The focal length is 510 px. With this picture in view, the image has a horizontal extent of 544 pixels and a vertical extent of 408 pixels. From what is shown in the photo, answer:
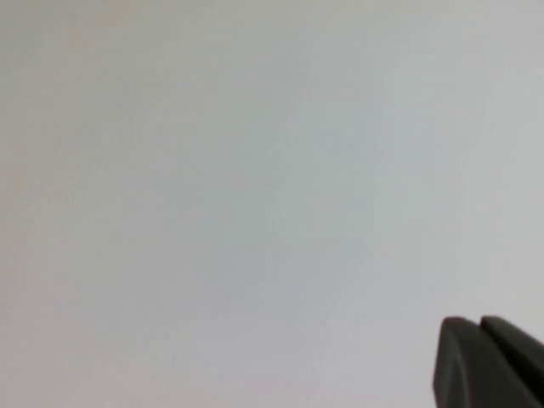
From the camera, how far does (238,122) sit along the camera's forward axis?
1.434 ft

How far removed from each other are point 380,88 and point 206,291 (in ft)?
0.76

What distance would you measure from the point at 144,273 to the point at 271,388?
0.16 m

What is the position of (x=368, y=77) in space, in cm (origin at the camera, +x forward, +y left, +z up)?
(43.0, -8.1, 11.4)

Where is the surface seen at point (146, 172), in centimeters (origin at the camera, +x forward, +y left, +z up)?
(44.7, 10.7, 3.7)

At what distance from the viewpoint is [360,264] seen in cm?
45.9

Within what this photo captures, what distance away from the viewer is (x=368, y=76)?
0.43 metres

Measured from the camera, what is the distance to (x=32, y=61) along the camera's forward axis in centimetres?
43.3

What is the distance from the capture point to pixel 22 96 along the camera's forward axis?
43.9 cm

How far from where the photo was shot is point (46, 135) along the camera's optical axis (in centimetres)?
44.4

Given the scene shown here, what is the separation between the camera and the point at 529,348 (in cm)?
9.8

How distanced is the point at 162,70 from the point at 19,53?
0.12 meters

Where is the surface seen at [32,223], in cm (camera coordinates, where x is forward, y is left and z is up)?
(45.9, 21.0, -0.7)

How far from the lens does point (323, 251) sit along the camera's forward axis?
457mm

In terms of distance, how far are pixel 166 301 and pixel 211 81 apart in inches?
7.86

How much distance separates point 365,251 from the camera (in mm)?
456

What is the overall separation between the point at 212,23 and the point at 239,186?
0.14m

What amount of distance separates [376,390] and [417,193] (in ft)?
0.61
